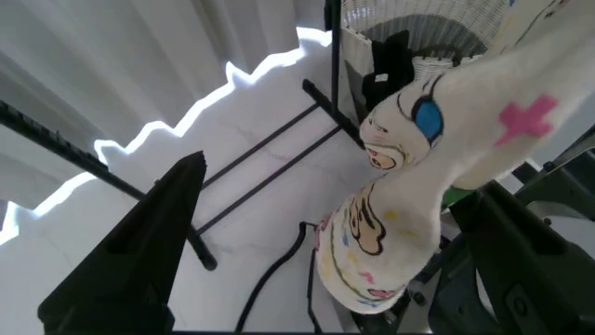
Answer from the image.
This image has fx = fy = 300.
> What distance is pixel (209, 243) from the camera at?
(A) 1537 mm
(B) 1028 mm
(B) 1028 mm
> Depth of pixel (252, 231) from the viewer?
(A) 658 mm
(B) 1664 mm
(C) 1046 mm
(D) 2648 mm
(C) 1046 mm
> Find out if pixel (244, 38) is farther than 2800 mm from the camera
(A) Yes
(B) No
(B) No
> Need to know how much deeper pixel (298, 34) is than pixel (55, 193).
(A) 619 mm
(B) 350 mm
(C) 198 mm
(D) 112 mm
(C) 198 mm
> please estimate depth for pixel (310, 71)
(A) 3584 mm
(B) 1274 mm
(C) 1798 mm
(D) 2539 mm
(B) 1274 mm
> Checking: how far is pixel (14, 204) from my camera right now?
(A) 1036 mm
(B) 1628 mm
(A) 1036 mm
